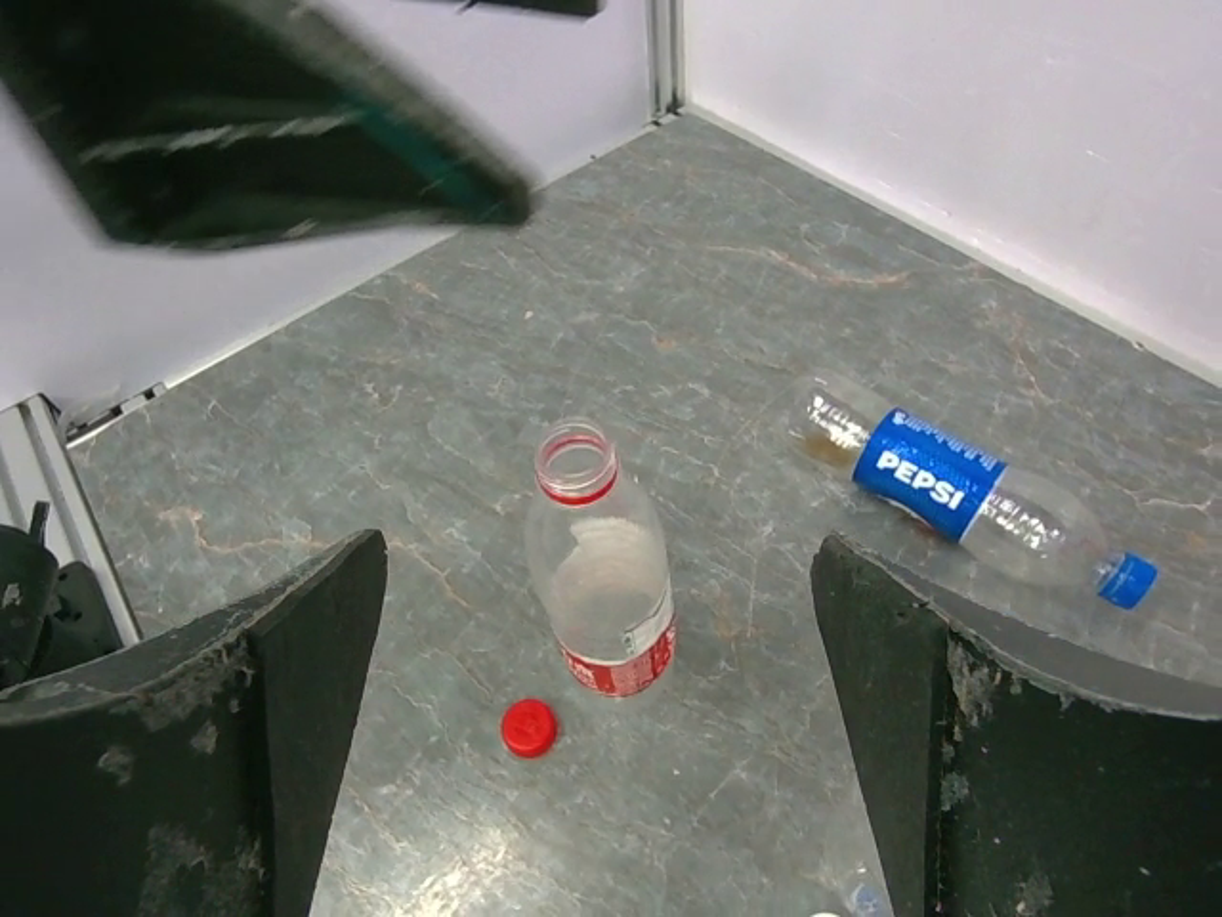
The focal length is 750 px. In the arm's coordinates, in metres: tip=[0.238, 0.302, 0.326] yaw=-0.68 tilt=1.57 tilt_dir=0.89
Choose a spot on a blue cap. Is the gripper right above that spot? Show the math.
Blue cap: pixel (1135, 574)
Going straight down, the gripper lands at: (660, 867)
Gap right in the image ≈ 0.275 m
Gap up in the image ≈ 0.129 m
Image right, in the arm's axes = (cos(yaw), sin(yaw)) = (cos(-0.68), sin(-0.68)) = (0.778, -0.629)
Image up, in the arm's axes = (-sin(yaw), cos(yaw)) = (0.629, 0.778)
Move = gap right × image right + gap up × image up = 0.275 × (0.778, -0.629) + 0.129 × (0.629, 0.778) = (0.295, -0.073) m
Goal = tip + move = (0.238, 0.302) + (0.295, -0.073) = (0.533, 0.229) m
Length of the move = √(0.295² + (-0.073)²) = 0.304 m
Lined up (within 0.02 m)? 0.304 ≥ 0.02, so no
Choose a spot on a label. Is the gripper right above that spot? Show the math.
Label: pixel (940, 476)
Going straight down, the gripper lands at: (660, 867)
Gap right in the image ≈ 0.184 m
Gap up in the image ≈ 0.196 m
Image right, in the arm's axes = (cos(yaw), sin(yaw)) = (cos(-0.68), sin(-0.68)) = (0.778, -0.629)
Image up, in the arm's axes = (-sin(yaw), cos(yaw)) = (0.629, 0.778)
Move = gap right × image right + gap up × image up = 0.184 × (0.778, -0.629) + 0.196 × (0.629, 0.778) = (0.266, 0.037) m
Goal = tip + move = (0.238, 0.302) + (0.266, 0.037) = (0.504, 0.339) m
Length of the move = √(0.266² + 0.037²) = 0.269 m
Lined up (within 0.02 m)? 0.269 ≥ 0.02, so no
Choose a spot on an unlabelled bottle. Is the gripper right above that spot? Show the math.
Unlabelled bottle: pixel (596, 543)
Going straight down, the gripper lands at: (660, 867)
Gap right in the image ≈ -0.013 m
Gap up in the image ≈ 0.083 m
Image right, in the arm's axes = (cos(yaw), sin(yaw)) = (cos(-0.68), sin(-0.68)) = (0.778, -0.629)
Image up, in the arm's axes = (-sin(yaw), cos(yaw)) = (0.629, 0.778)
Move = gap right × image right + gap up × image up = -0.013 × (0.778, -0.629) + 0.083 × (0.629, 0.778) = (0.042, 0.073) m
Goal = tip + move = (0.238, 0.302) + (0.042, 0.073) = (0.280, 0.375) m
Length of the move = √(0.042² + 0.073²) = 0.084 m
Lined up (within 0.02 m)? 0.084 ≥ 0.02, so no
